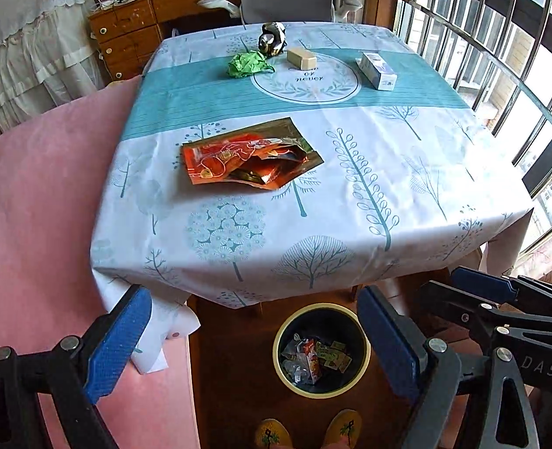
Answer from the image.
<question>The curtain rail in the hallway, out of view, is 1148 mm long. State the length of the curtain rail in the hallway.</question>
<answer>The curtain rail in the hallway is 1148 mm long.</answer>
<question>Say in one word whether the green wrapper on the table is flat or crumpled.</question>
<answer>Crumpled</answer>
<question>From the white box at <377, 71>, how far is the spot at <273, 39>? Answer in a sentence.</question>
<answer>Going straight from the white box at <377, 71> to the spot at <273, 39> covers 20.3 cm.</answer>
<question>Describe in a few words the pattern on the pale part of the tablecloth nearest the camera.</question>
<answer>Blue-green trees and plants</answer>
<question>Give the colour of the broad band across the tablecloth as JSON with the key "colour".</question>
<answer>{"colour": "teal"}</answer>
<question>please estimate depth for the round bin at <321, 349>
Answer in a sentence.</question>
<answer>The distance between the camera and the round bin at <321, 349> comes out to 70.6 cm.</answer>
